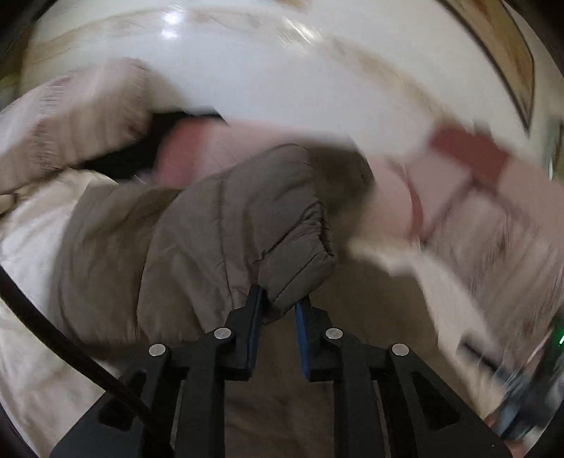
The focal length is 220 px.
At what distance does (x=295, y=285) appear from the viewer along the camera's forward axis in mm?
103

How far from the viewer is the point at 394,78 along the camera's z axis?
618mm

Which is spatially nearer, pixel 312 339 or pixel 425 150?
pixel 312 339

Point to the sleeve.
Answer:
(247, 218)

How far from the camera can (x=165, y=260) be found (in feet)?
0.496

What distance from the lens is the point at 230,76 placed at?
55.2 centimetres

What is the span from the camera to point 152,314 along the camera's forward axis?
0.462 feet

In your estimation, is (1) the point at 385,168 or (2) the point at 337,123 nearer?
(1) the point at 385,168

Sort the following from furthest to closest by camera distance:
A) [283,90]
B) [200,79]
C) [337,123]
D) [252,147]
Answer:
[337,123]
[283,90]
[200,79]
[252,147]

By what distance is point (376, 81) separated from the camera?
0.623m

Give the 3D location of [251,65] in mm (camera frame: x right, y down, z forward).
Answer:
(-93, -552, 543)

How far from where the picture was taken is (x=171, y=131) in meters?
0.465

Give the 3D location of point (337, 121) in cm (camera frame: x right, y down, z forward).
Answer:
(21.0, -42.4, 70.6)

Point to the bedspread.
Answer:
(32, 240)

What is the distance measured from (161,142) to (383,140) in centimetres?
82.2

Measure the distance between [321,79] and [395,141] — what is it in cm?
42.3

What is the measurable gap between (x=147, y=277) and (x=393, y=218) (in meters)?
0.644

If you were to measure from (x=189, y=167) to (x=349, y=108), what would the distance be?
615 mm

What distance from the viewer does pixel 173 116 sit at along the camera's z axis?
48.2 cm
